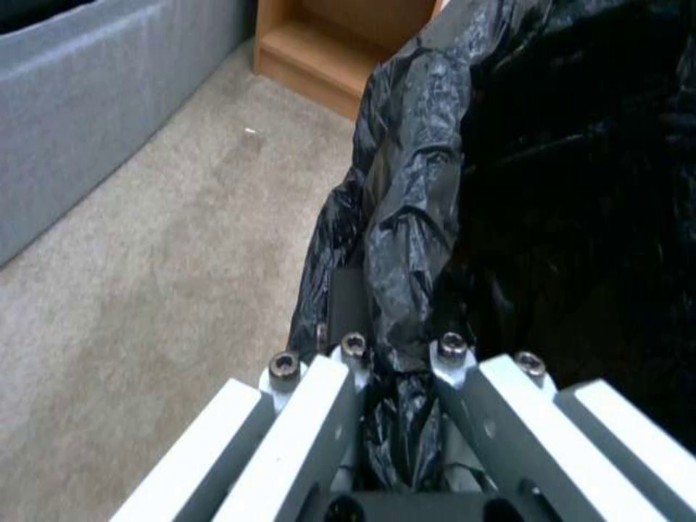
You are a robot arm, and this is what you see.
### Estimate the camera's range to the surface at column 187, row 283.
around 51.4 centimeters

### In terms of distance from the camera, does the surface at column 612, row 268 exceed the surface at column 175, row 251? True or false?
false

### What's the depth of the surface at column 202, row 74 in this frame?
around 77.3 centimeters

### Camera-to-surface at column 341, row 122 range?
around 88.9 centimeters

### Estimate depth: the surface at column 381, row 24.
around 104.8 centimeters

